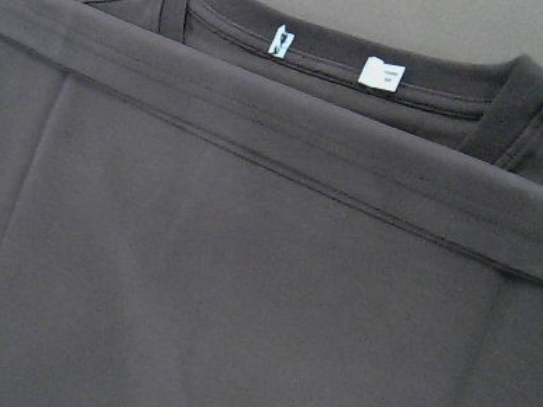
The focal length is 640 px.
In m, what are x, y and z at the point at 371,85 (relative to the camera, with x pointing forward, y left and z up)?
(0.311, -0.046, 0.055)

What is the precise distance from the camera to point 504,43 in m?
0.293

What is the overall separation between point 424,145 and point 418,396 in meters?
0.112

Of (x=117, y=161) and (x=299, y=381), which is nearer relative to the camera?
(x=299, y=381)

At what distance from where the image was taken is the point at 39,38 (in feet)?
1.241

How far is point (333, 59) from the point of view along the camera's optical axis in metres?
0.318

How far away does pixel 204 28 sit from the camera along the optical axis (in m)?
0.341

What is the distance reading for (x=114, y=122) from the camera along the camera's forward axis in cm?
35.6

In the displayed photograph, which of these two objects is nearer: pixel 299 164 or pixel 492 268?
pixel 492 268

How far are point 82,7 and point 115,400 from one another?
224 mm

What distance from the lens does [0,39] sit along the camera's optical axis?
1.275ft

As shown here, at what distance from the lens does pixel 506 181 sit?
286mm

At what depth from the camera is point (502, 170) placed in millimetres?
287

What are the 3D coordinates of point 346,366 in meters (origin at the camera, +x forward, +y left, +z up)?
(0.300, -0.035, -0.076)

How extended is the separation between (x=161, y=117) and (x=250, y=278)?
0.100 m

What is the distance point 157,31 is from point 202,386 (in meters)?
0.192

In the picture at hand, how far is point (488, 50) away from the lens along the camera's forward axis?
295mm

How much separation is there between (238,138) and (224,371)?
0.389 ft

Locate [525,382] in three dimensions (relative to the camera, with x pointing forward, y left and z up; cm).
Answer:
(27.6, -10.6, -7.5)

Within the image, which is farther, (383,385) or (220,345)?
(220,345)

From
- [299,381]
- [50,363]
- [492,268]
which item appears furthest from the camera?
[50,363]

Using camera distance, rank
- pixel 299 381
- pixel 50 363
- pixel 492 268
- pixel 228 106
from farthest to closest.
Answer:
pixel 50 363
pixel 228 106
pixel 299 381
pixel 492 268

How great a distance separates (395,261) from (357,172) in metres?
0.045
